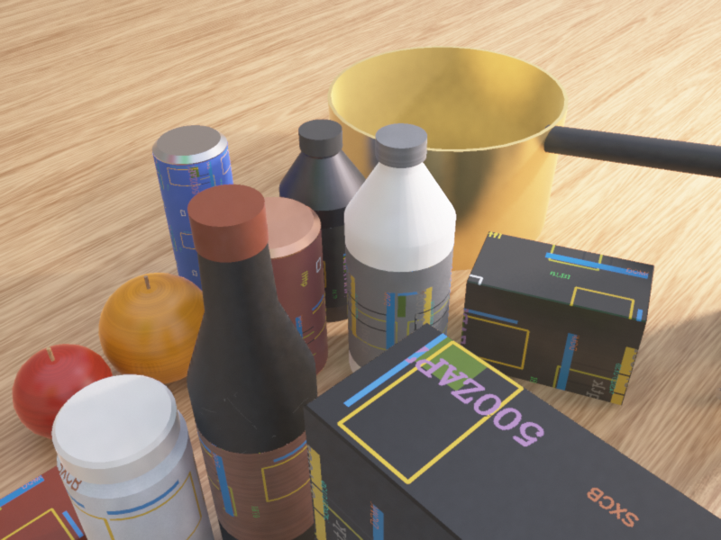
Of the pair the bottle at (397,247) and the jar at (130,463), the one farther out is the bottle.
The range from the camera to the pot at (486,116) is 74 centimetres.
A string stretched from the jar at (130,463) to the pot at (486,116) would measure 52 centimetres.
